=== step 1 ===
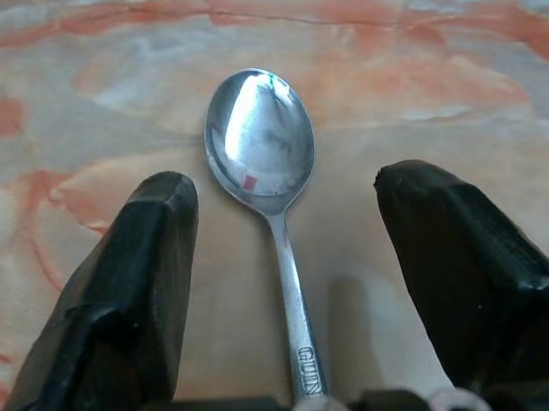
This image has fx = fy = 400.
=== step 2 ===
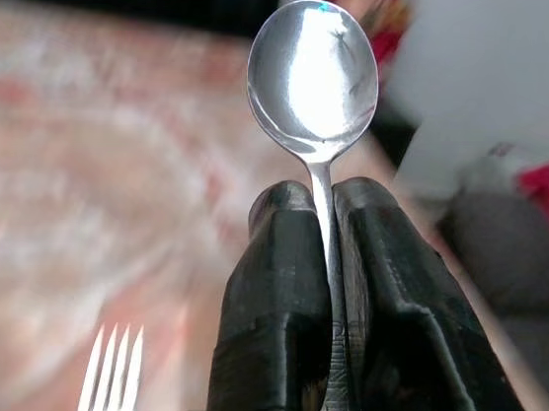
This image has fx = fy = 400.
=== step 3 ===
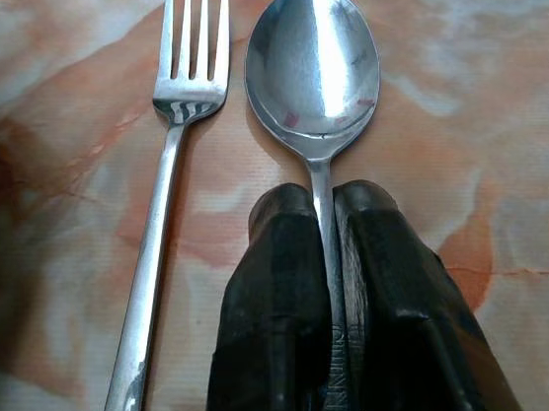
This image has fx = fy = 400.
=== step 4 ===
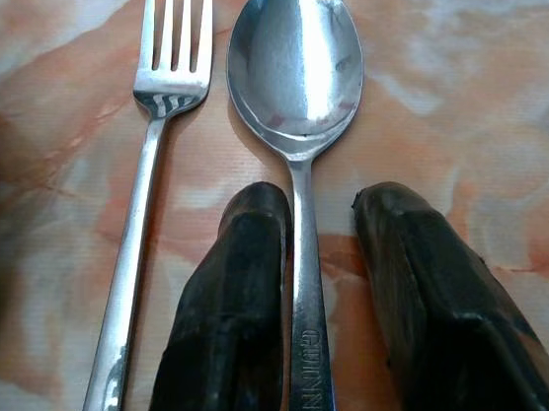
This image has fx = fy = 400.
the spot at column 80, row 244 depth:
9.8 centimeters
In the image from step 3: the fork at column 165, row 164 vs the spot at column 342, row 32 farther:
the spot at column 342, row 32
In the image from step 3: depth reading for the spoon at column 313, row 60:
12.1 centimeters
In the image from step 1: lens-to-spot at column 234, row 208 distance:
13.6 centimeters
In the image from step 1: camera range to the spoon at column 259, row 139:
13.8 centimeters
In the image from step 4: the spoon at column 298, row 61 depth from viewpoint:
12.0 centimeters
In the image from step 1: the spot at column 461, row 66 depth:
19.1 centimeters
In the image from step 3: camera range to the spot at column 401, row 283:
6.1 centimeters
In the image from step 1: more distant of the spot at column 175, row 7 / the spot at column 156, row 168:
the spot at column 175, row 7
